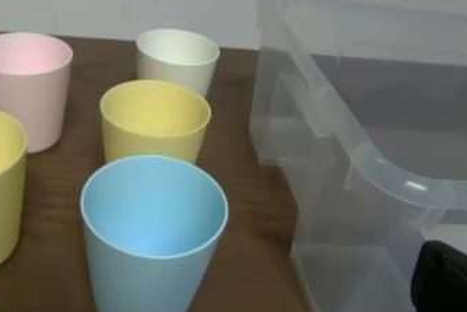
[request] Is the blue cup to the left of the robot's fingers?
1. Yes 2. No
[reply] 1. Yes
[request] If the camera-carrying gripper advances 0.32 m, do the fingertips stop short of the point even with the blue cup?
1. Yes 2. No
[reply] 2. No
